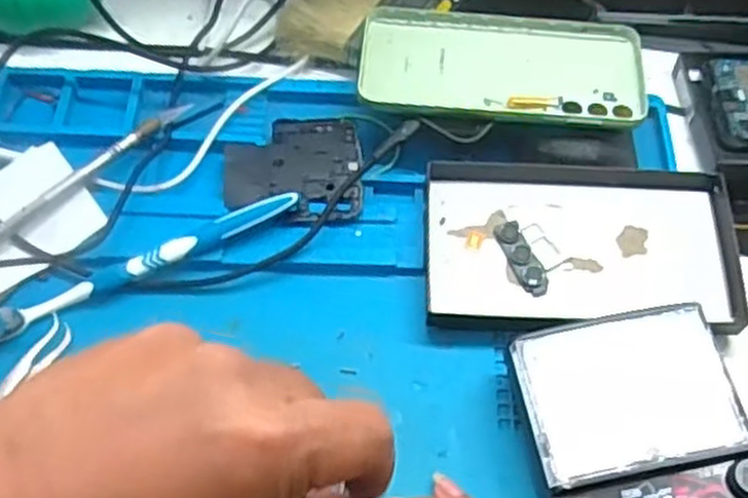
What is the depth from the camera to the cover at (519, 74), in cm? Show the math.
Edge pixels: (358, 62), (645, 83)
Actual span across the line of sight ~ 17.1 cm
Apparent span = sqrt((645 - 358)**2 + (83 - 62)**2) = 288 px
Focal length ~ 780 px
Distance = focal length * actual span / apparent span = 780 * 17.1 / 288 = 46.3 cm
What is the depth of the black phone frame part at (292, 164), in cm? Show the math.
Edge pixels: (223, 164), (362, 164)
Actual span across the line of sight ~ 8.0 cm
Apparent span = 362 - 223 = 139 px
Distance = focal length * actual span / apparent span = 780 * 8.0 / 139 = 44.9 cm
